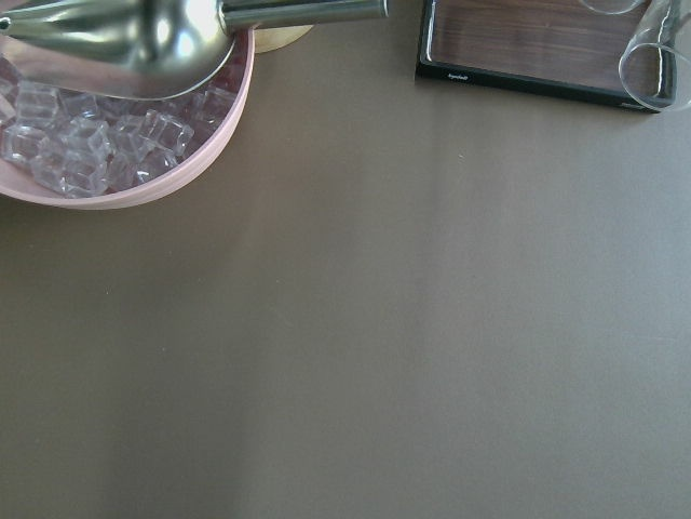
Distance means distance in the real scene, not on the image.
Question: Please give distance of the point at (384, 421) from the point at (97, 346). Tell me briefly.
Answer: Best guess: 20.9cm.

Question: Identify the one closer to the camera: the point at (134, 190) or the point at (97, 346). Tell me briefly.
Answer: The point at (134, 190) is closer.

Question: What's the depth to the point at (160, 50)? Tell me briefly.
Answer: Depth: 28.9cm.

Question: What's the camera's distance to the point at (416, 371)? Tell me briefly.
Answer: It's roughly 36.4cm from the lens.

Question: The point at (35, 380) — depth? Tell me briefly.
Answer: It's roughly 34.4cm from the lens.

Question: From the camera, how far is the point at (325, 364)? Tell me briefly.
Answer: Its depth is about 36.0cm.

